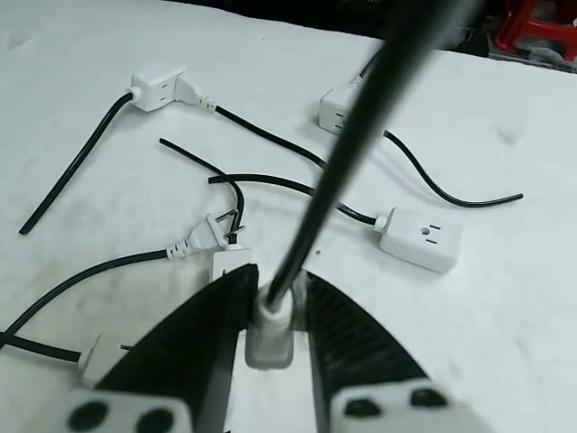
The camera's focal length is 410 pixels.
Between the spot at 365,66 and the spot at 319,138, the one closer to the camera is the spot at 319,138.
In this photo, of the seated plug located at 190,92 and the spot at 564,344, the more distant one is the seated plug located at 190,92.
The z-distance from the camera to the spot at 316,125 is 14in.
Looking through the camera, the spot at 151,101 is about 13in away.
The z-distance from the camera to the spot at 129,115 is 14in.
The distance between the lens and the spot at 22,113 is 14in.
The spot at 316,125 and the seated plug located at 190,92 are 4in apart.
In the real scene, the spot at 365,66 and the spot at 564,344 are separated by 11in, point to point.
